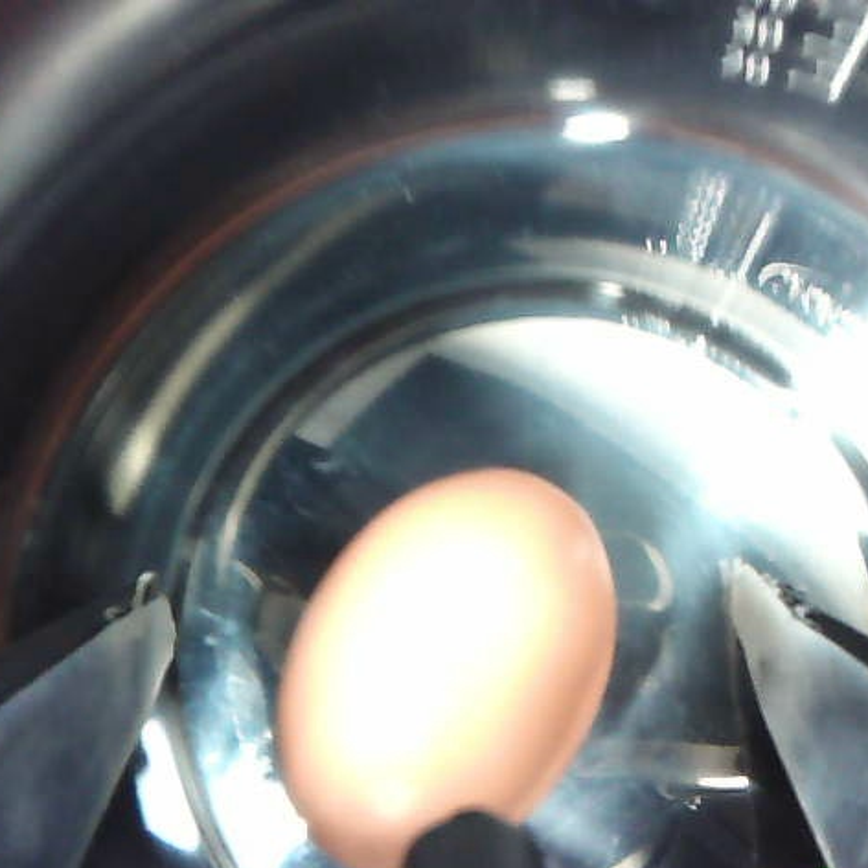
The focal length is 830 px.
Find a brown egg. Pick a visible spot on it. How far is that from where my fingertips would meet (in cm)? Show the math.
Where the fingertips would meet: at (459, 598), depth ≈ 13.4 cm
Brown egg: at (451, 657), depth ≈ 9.7 cm
Ahead = object depth − fingertip depth = 9.7 − 13.4 = -3.7 cm
Right of the fingertips ≈ -0.1 cm
Down from the fingertips ≈ 0.0 cm
Distance = √(ahead² + right² + down²) = √((-3.7)² + (-0.1)² + 0.0²) = 3.7 cm
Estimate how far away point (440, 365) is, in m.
0.16
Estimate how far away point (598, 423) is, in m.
0.16
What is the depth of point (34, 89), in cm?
10.4
